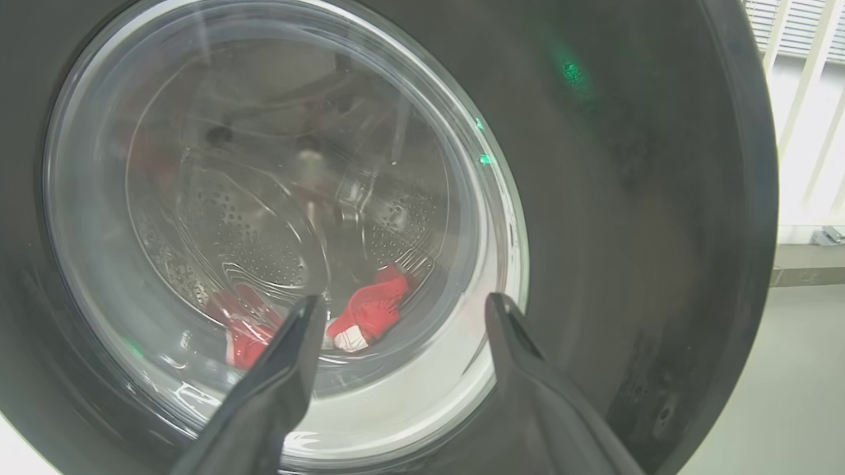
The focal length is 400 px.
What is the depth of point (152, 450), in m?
0.317
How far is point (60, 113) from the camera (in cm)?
26.4
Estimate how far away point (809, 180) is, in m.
1.408
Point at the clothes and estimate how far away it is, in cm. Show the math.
Position in the image: (371, 309)
Edges: (353, 295), (388, 330)
Size in pixels = sqrt((388 - 353)^2 + (330 - 295)^2) = 49 px
True size ≈ 5.1 cm
Distance from the camera = focal length * true size / size in pixels = 400 * 5.1 / 49 = 41.6 cm
